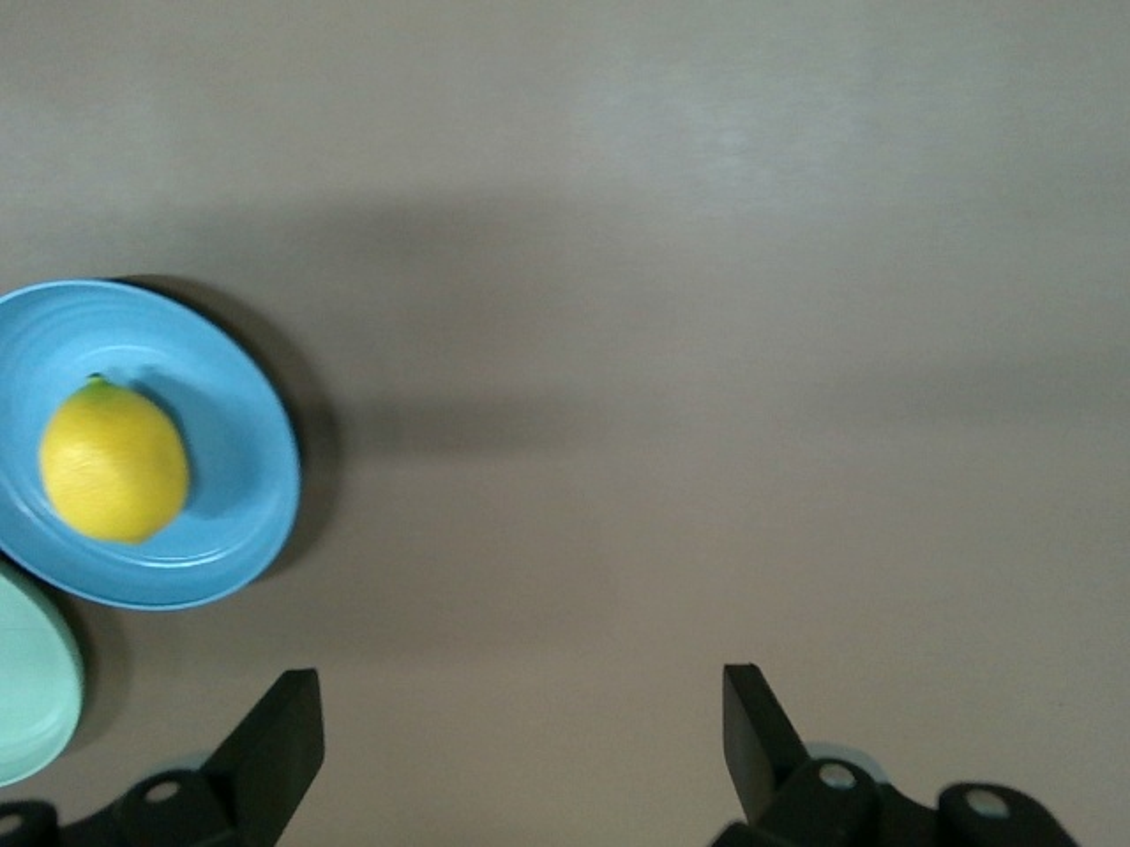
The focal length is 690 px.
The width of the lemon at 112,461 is 7.8 centimeters.
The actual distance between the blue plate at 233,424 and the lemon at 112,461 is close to 6.3 centimeters.
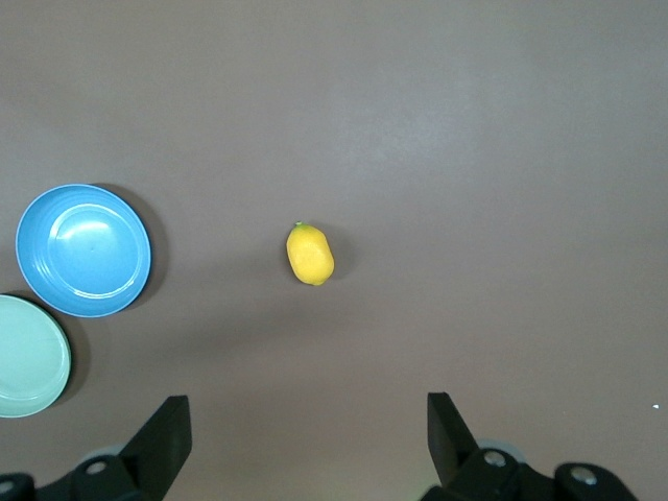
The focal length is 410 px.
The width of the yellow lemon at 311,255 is 6.1 centimeters.
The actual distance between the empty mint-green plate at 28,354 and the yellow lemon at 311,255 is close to 47.2 centimeters.
